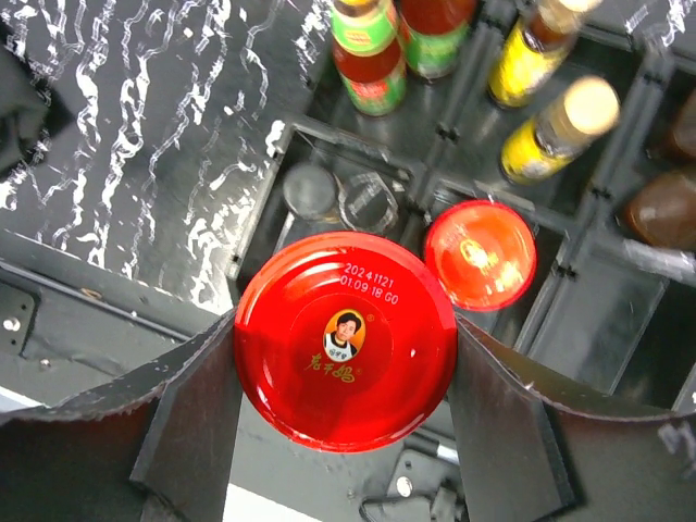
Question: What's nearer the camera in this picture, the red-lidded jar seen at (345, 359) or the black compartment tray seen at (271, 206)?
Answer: red-lidded jar

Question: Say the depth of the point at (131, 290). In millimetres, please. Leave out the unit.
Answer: 448

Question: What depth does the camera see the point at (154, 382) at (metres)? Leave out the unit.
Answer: 0.084

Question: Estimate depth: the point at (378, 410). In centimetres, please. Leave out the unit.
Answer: 12.3

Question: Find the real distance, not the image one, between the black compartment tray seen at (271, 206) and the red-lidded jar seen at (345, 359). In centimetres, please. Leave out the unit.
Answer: 25.3

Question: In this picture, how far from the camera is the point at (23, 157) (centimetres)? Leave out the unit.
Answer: 43.9

